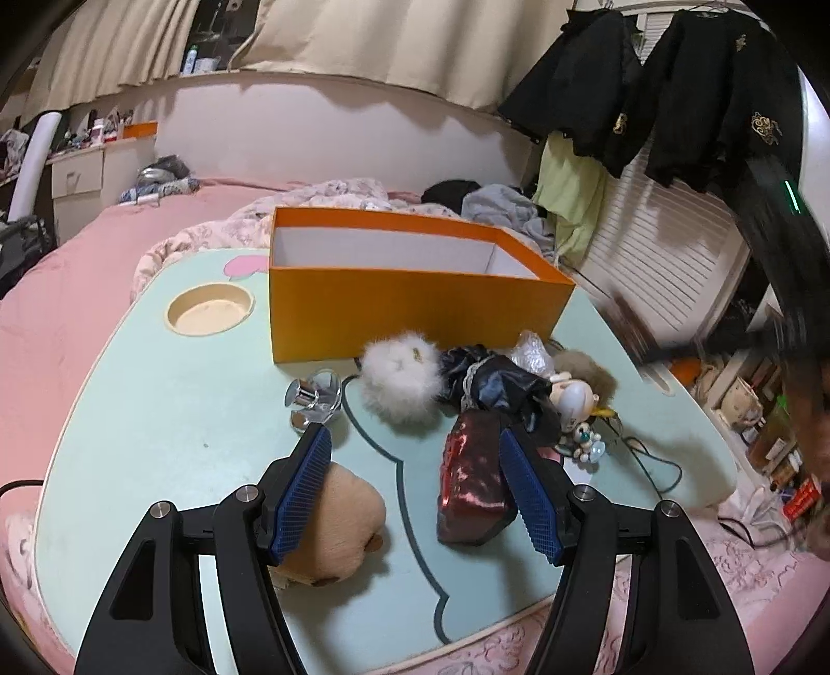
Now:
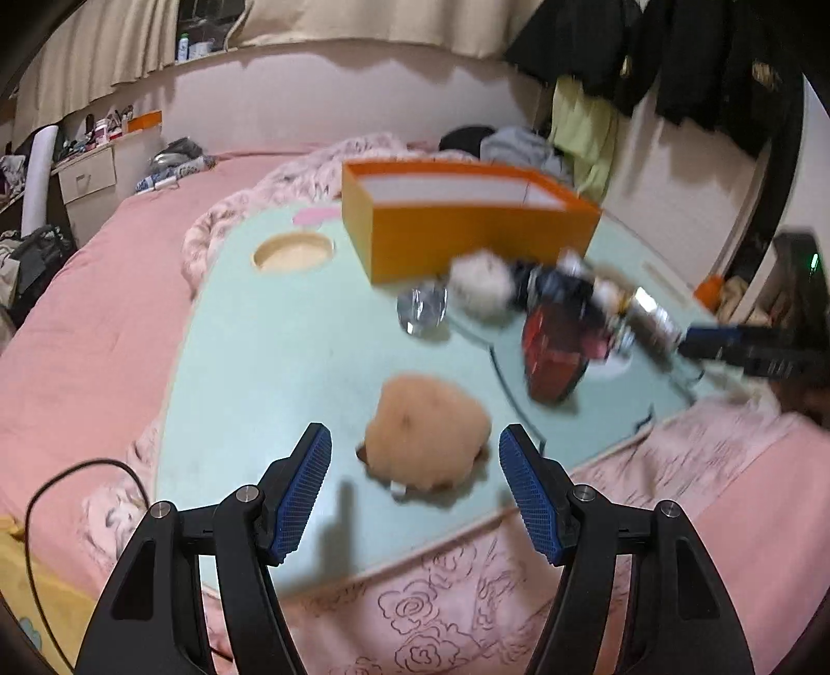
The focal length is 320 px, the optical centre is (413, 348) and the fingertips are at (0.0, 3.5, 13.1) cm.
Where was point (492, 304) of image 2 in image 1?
[407, 406]
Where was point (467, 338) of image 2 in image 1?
[372, 447]
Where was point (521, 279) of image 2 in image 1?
[457, 372]
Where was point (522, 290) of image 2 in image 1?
[457, 386]
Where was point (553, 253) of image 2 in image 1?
[513, 335]
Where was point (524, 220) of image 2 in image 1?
[482, 290]
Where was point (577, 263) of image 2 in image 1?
[538, 352]
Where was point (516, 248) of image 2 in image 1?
[467, 326]
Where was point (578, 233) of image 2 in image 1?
[545, 311]
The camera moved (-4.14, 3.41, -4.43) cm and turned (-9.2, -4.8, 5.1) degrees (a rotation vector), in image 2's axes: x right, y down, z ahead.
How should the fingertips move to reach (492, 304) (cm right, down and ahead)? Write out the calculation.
In image 1: (407, 406)
Lens distortion: small
With the camera's turn undone = (407, 406) rotated by (9.2, 4.8, -5.1) degrees = (437, 353)
Disparity in x = 437 - 492 = -55 px
Pixels from centre = 437 - 413 = 24 px
Depth = (focal length * move right - pixels from centre * move ahead) / disparity = (320 * (-4.14) - 24 * (-4.43)) / (-55) = (-1324.8 - (-106.32)) / (-55) = -1218.48 / (-55) = 22.2 cm
Right of the camera: about 5.7 cm
Down from the camera: about -3.1 cm
From the fingertips = (right, down, depth) - fingertips = (5.7, -3.1, 22.2) - (0.0, 3.5, 13.1) = (5.7, -6.6, 9.1) cm
If I closed now, would that point be between the fingertips? no
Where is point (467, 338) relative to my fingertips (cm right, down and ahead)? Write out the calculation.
In image 1: (372, 447)
Lens distortion: small
With the camera's turn undone = (372, 447) rotated by (9.2, 4.8, -5.1) degrees = (406, 394)
Disparity in x = 406 - 467 = -61 px
Pixels from centre = 406 - 413 = -7 px
Depth = (focal length * move right - pixels from centre * move ahead) / disparity = (320 * (-4.14) - (-7) * (-4.43)) / (-61) = (-1324.8 - 31.01) / (-61) = -1355.81 / (-61) = 22.2 cm
Right of the camera = (x - centre x) * depth / focal length = (467 - 413) * 22.2 / 320 = 3.7 cm
Down from the camera = (y - centre y) * depth / focal length = (338 - 348) * 22.2 / 320 = -0.7 cm
From the fingertips = (right, down, depth) - fingertips = (3.7, -0.7, 22.2) - (0.0, 3.5, 13.1) = (3.7, -4.2, 9.1) cm
If I closed now, would that point be between the fingertips? no
